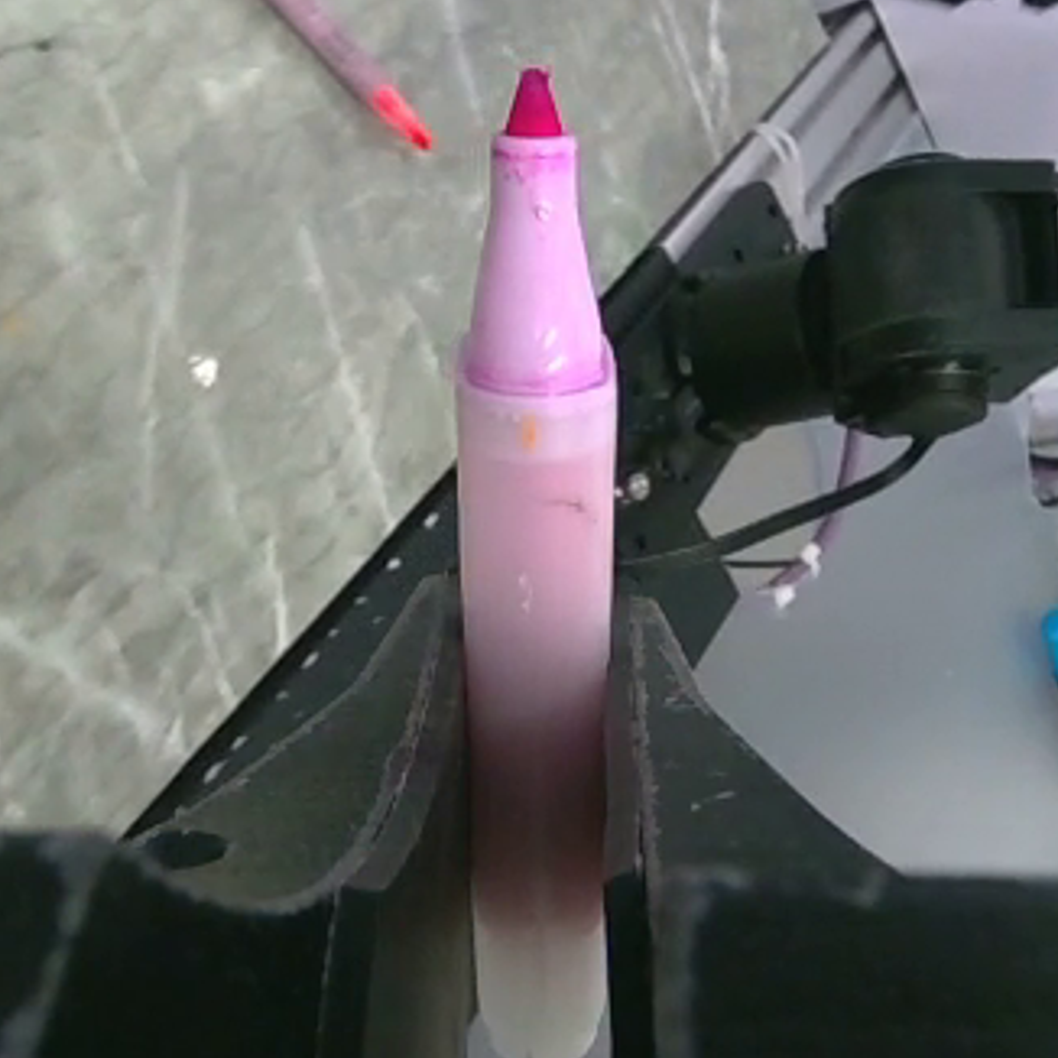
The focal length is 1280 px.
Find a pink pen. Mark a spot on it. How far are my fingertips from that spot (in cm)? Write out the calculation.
Where the fingertips would meet: pixel (558, 620), depth ~ 14.9 cm
Pink pen: pixel (537, 394), depth ~ 10.5 cm
Ahead = object depth - fingertip depth = 10.5 - 14.9 = -4.4 cm
Right of the fingertips ~ 0.0 cm
Down from the fingertips ~ -2.4 cm
Distance = sqrt(ahead**2 + right**2 + down**2) = sqrt((-4.4)**2 + 0.0**2 + (-2.4)**2) = 5.0 cm
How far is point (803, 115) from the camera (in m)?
0.615
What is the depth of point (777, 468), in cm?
54.4
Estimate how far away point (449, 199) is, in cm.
42.1
